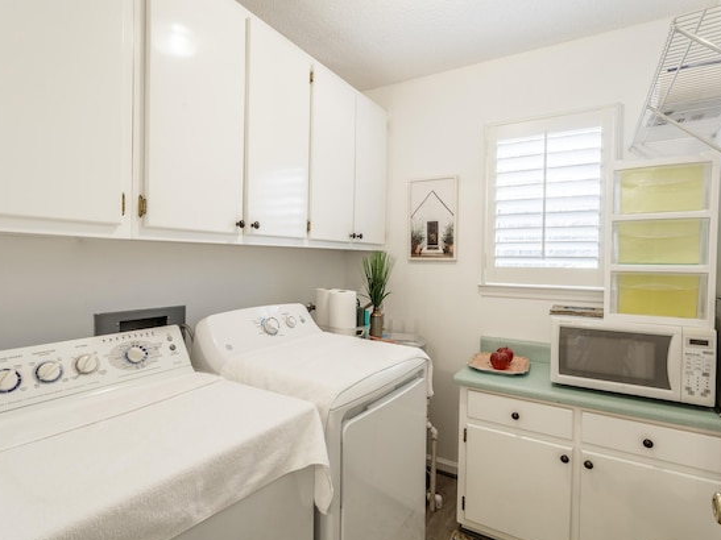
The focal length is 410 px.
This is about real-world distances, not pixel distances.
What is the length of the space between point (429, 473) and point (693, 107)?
2.29 meters

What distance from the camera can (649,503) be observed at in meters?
1.66

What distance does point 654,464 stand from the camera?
65.7 inches

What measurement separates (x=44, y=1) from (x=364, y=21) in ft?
4.71

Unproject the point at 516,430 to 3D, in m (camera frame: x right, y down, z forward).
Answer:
(0.71, 0.74, 1.92)

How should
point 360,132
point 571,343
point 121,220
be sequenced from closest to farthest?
point 121,220 < point 571,343 < point 360,132

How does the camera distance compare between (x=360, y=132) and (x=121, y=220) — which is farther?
(x=360, y=132)

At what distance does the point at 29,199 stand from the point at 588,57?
256cm

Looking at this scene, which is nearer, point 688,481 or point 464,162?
point 688,481

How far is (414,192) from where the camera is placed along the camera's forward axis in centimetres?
270

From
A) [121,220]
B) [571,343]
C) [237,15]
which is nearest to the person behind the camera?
[121,220]

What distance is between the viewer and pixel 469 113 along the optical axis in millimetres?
2530

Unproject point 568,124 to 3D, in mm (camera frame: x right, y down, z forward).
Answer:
(1112, -780, 2255)

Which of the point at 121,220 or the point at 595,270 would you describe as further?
the point at 595,270

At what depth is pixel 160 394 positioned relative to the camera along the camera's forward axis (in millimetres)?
1165

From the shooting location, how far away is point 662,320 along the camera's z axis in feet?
5.81

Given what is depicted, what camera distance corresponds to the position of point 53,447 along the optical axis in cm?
85

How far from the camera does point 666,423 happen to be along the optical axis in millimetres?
1644

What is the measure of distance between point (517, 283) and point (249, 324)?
155cm

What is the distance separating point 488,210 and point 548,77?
0.78 meters

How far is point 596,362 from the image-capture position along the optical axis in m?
1.84

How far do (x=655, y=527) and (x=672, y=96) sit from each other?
168 centimetres

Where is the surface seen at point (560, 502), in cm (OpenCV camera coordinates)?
(87, 101, 182)
